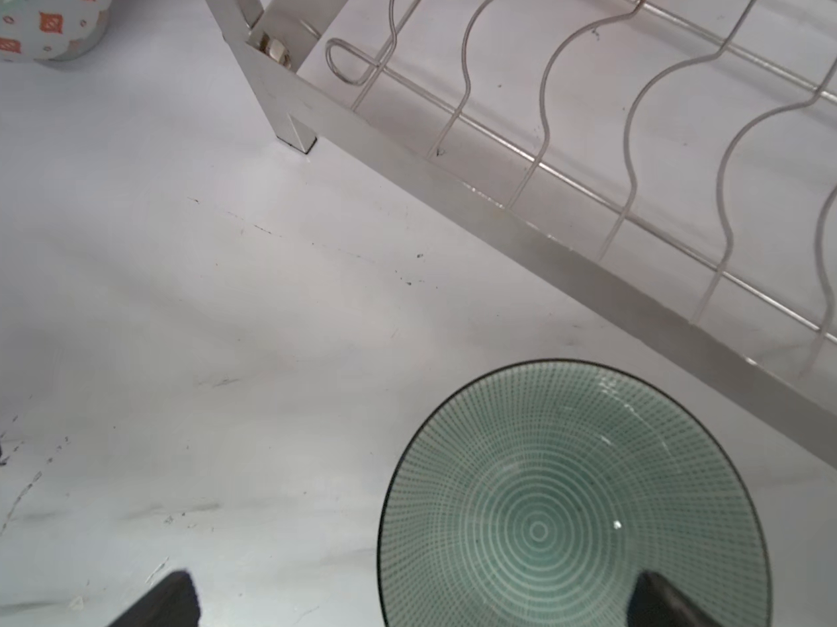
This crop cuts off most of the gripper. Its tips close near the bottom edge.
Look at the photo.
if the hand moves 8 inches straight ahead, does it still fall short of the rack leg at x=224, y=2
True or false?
false
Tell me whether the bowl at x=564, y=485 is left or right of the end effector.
right
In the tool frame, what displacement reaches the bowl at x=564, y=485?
2.4 inches to the right / 1.3 inches down / 2.6 inches forward
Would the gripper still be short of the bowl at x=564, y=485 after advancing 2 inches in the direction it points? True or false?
true
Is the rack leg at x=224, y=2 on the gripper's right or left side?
left
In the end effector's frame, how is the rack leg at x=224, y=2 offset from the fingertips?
2.4 inches to the left / 4.6 inches up / 5.0 inches forward
